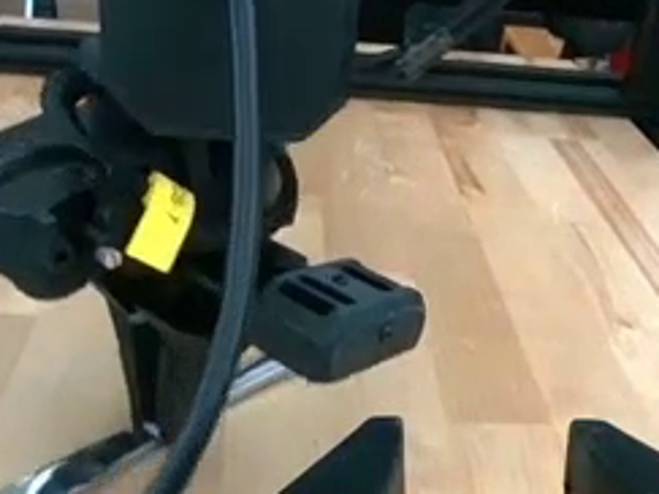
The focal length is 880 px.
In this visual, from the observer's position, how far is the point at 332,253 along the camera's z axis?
1.646 feet

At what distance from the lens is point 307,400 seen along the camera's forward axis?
1.240ft

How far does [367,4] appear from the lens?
3.580ft

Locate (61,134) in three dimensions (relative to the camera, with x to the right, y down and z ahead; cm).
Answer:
(-7.6, -3.2, 25.9)

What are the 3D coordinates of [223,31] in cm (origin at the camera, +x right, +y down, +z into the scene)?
(-2.4, -4.9, 20.6)

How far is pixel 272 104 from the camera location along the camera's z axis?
0.695 ft

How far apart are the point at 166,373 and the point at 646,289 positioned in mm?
296

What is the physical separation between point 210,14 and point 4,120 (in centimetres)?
47.9

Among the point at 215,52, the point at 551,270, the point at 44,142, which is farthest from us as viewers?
the point at 551,270

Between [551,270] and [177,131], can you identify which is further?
[551,270]

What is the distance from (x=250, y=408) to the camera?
371mm

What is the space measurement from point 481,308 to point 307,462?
156mm

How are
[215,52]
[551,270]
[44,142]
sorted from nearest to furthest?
[215,52]
[44,142]
[551,270]

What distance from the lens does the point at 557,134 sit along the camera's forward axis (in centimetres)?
71.7

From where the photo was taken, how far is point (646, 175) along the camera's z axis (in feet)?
2.138

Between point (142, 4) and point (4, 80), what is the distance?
56.1cm

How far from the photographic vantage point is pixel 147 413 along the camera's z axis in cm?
33.9

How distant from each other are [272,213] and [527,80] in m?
0.531

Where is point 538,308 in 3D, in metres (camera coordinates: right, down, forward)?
(0.113, 0.033, 0.466)

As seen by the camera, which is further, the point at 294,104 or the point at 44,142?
the point at 44,142

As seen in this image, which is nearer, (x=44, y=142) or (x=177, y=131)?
(x=177, y=131)

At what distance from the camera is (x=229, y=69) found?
0.688 feet

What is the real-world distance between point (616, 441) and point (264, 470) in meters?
0.259
